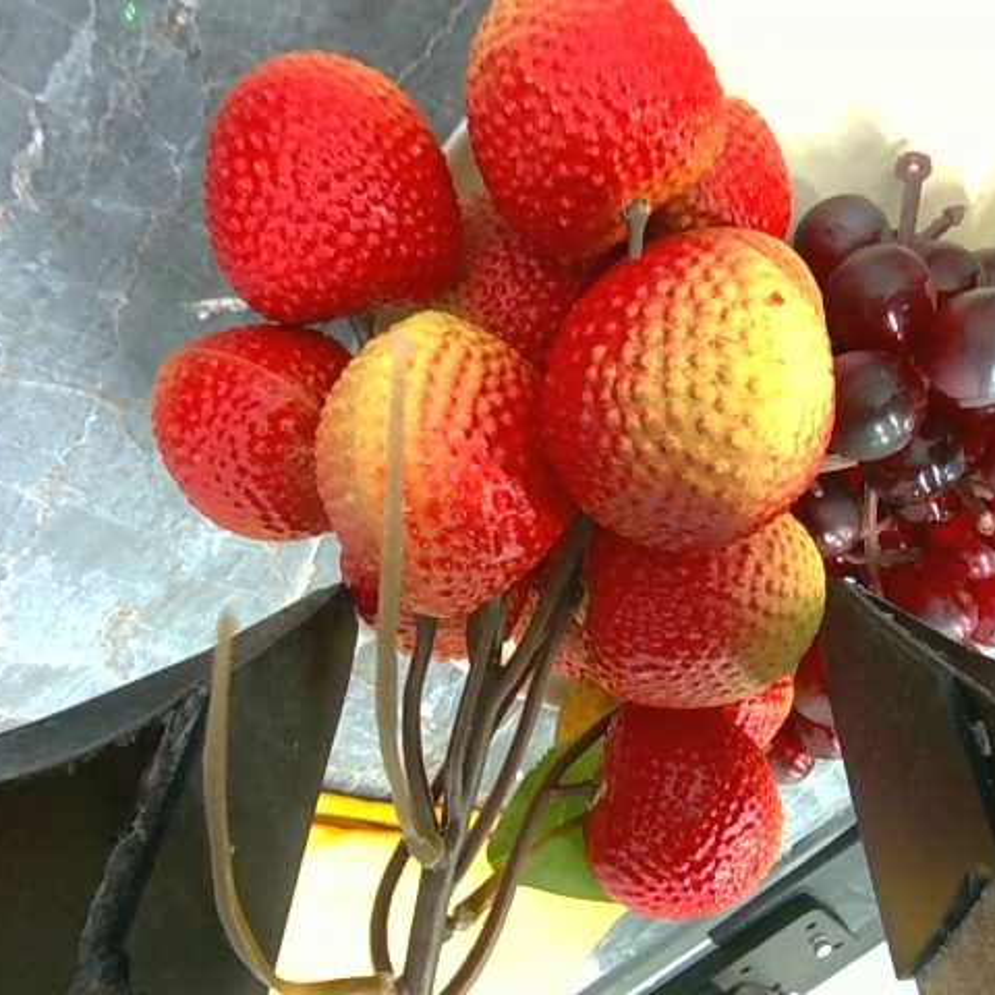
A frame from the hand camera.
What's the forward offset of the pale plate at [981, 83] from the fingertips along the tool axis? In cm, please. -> 10.5 centimetres.
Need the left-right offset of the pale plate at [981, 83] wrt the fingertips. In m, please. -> Right: 0.088 metres.
